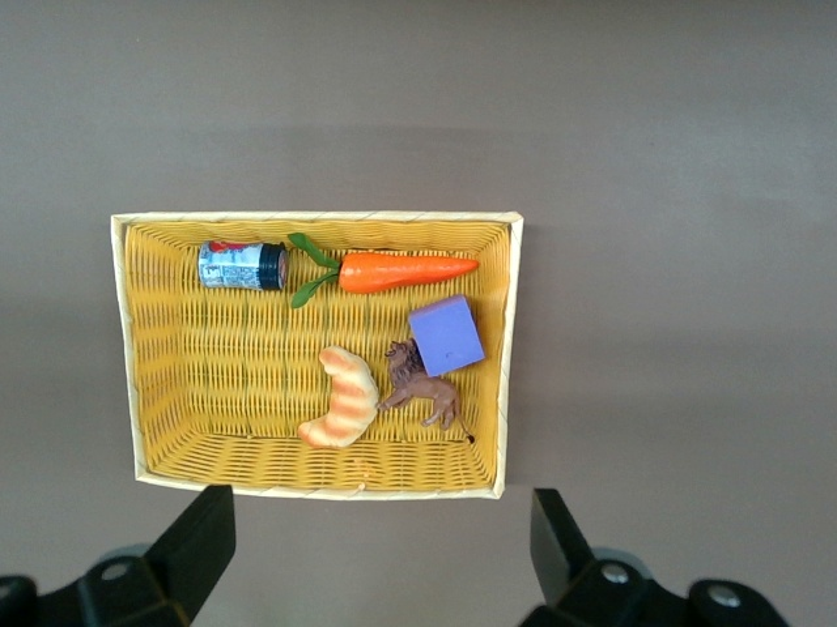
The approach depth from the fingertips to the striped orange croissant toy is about 14 in.
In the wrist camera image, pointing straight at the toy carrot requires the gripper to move up.
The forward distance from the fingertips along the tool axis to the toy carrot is 14 in.
